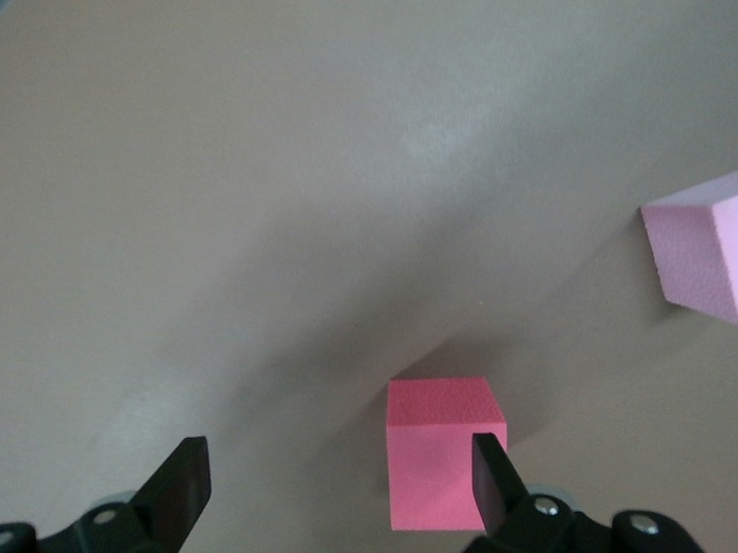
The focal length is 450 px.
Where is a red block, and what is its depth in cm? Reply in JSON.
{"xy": [444, 449], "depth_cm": 21.3}
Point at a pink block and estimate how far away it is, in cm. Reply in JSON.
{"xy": [697, 256], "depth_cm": 22.0}
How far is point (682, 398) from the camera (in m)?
0.271
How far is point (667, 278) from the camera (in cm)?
25.0
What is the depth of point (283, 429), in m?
0.290
